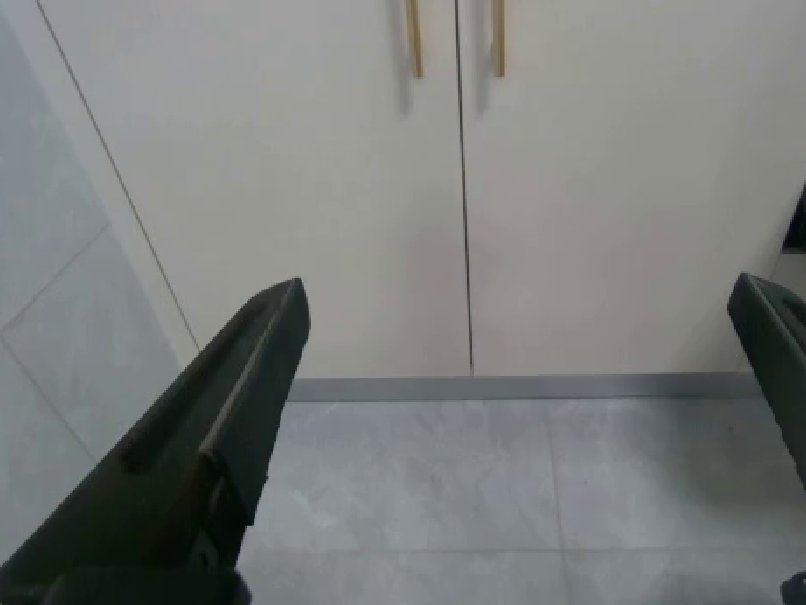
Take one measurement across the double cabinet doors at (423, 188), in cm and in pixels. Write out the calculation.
Real size ≈ 79.3 cm
Opposite edges: (126, 188), (798, 188)
Size in pixels = 798 − 126 = 672 px
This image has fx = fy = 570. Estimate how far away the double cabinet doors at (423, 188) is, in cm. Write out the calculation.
Depth = focal length × real size ÷ size in pixels = 570 × 79.3 ÷ 672 = 67.3 cm
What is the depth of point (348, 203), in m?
0.680
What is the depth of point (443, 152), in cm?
64.1
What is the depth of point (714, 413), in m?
0.947
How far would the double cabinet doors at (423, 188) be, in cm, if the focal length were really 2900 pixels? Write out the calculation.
Depth = focal length × real size ÷ size in pixels = 2900 × 79.3 ÷ 672 = 342.2 cm
